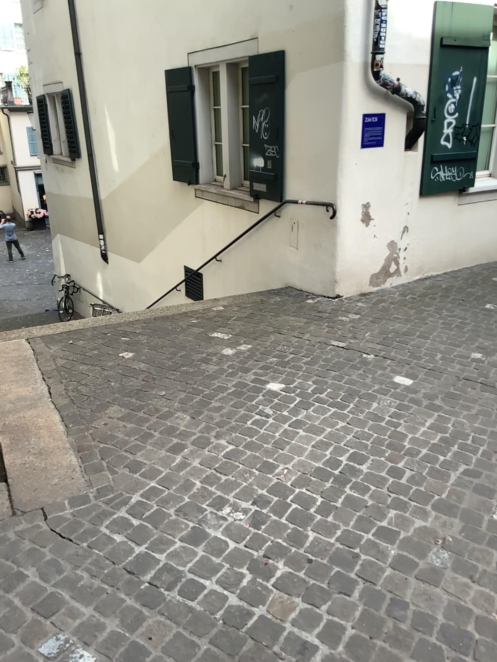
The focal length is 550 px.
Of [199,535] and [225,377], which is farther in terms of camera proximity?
[225,377]

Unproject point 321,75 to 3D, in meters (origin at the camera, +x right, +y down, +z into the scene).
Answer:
(0.66, -2.23, 4.93)

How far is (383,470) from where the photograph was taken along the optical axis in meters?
2.60

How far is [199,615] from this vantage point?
181cm

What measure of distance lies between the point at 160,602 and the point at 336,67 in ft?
14.4

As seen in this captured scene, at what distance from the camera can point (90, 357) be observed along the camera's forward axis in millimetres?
3967

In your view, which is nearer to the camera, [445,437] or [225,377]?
[445,437]

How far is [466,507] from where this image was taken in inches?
92.4

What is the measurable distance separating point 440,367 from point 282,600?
2230 millimetres

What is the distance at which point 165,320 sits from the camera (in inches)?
183

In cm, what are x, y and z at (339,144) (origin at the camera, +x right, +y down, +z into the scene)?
(80, -156, 479)

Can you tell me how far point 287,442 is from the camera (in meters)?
2.83

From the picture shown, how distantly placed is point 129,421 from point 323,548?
1.39 m

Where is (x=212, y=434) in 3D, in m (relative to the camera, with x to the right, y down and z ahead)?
(-0.19, 0.59, 2.92)

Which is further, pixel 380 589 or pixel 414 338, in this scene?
pixel 414 338

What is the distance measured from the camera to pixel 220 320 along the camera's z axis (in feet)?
15.1

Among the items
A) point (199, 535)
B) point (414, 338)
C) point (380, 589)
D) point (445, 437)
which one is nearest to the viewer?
point (380, 589)

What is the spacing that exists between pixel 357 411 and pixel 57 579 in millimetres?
1803

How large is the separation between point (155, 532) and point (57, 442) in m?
0.96

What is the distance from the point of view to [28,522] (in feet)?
7.42

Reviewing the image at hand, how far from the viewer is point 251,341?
4137mm

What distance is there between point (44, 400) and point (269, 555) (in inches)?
73.7

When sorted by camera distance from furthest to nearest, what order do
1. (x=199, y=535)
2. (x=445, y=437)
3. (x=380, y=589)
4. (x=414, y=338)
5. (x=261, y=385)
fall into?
1. (x=414, y=338)
2. (x=261, y=385)
3. (x=445, y=437)
4. (x=199, y=535)
5. (x=380, y=589)
